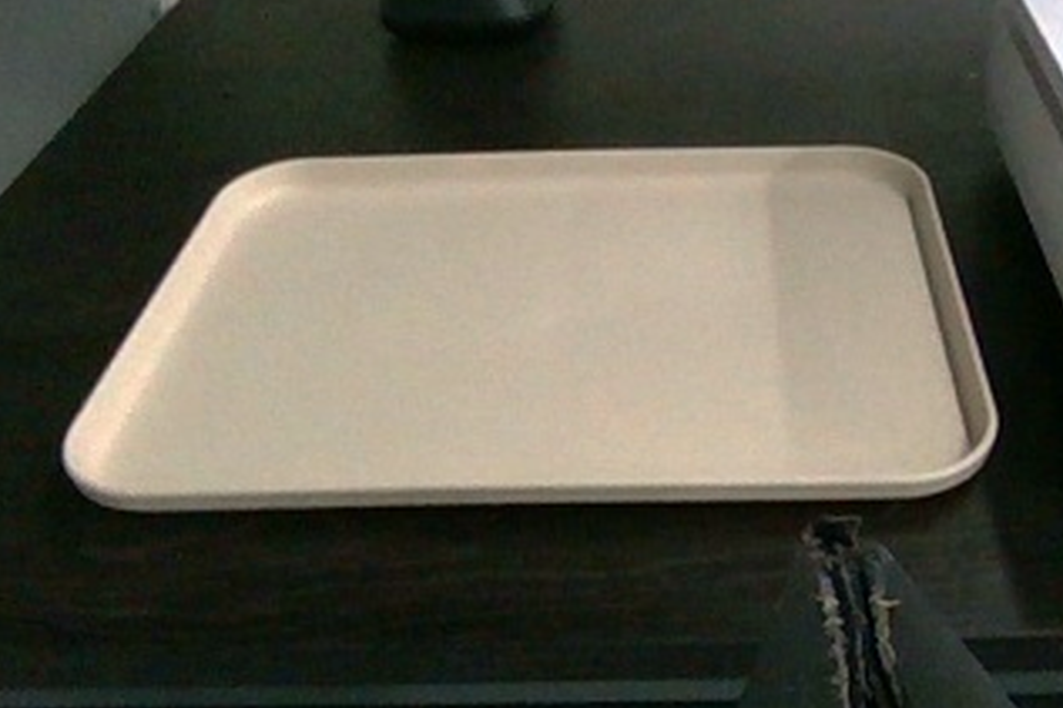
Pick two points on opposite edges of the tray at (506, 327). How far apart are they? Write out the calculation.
True size ≈ 30.3 cm
Endpoints: (130, 334), (968, 320)
Size in the image = sqrt((968 - 130)^2 + (334 - 320)^2) = 838 px
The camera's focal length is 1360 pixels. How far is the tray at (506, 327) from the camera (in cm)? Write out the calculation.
Depth = focal length * true size / size in the image = 1360 * 30.3 / 838 = 49.2 cm
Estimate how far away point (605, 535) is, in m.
0.414
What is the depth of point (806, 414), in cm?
45.4
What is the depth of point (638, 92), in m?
0.681
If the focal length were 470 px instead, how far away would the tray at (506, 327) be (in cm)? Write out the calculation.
Depth = focal length * true size / size in the image = 470 * 30.3 / 838 = 17.0 cm
